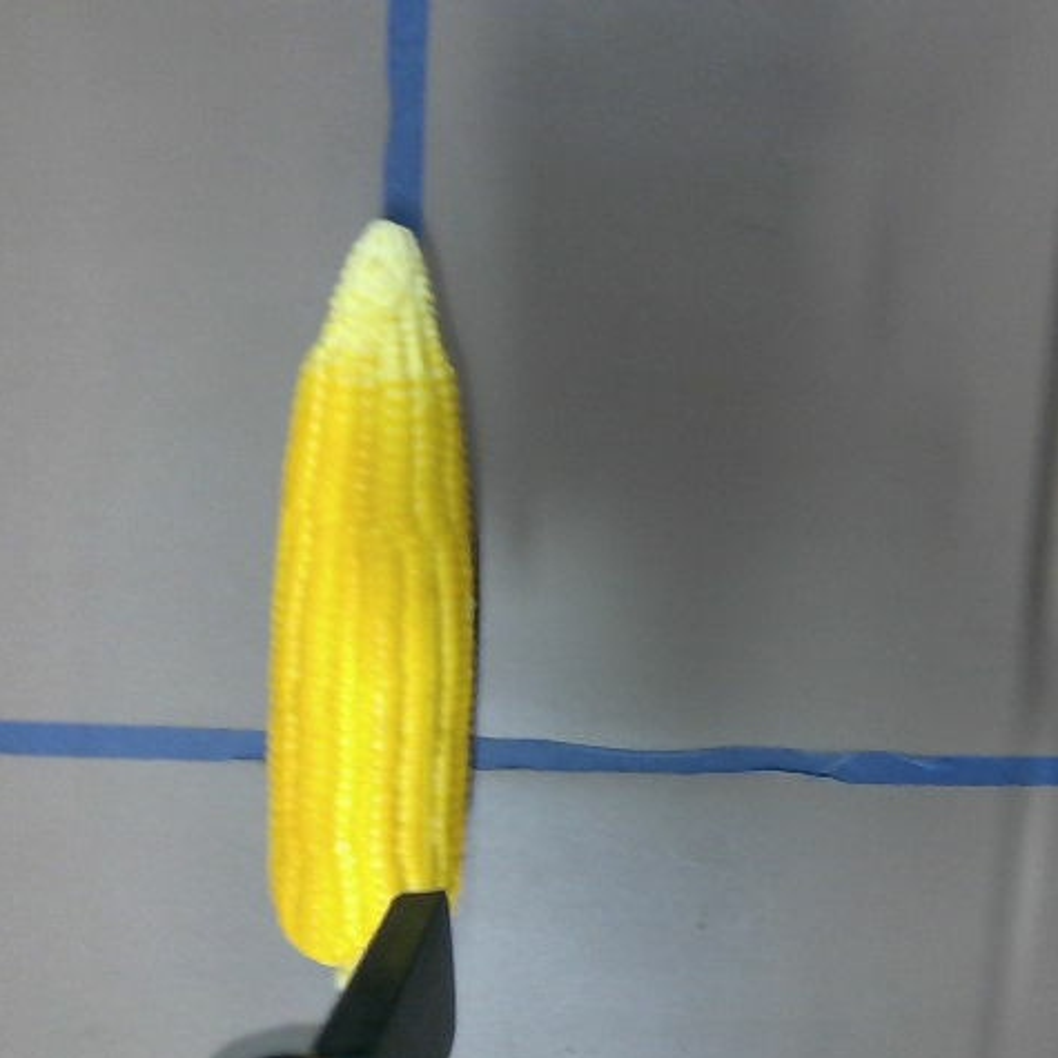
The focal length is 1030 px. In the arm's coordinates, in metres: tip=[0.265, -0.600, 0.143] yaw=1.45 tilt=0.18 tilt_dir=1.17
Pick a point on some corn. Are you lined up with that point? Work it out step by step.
Corn: at (373, 602)
Where the gripper would land: (639, 655)
Gap right in the image ≈ -0.068 m
Gap up in the image ≈ 0.030 m
Image right, in the arm's axes = (cos(yaw), sin(yaw)) = (cos(1.45), sin(1.45)) = (0.121, 0.993)
Image up, in the arm's axes = (-sin(yaw), cos(yaw)) = (-0.993, 0.121)
Move = gap right × image right + gap up × image up = -0.068 × (0.121, 0.993) + 0.030 × (-0.993, 0.121) = (-0.038, -0.064) m
Target = tip + move = (0.265, -0.600) + (-0.038, -0.064) = (0.227, -0.664) m
Length of the move = √((-0.038)² + (-0.064)²) = 0.074 m
Lined up (within 0.02 m)? 0.074 ≥ 0.02, so no
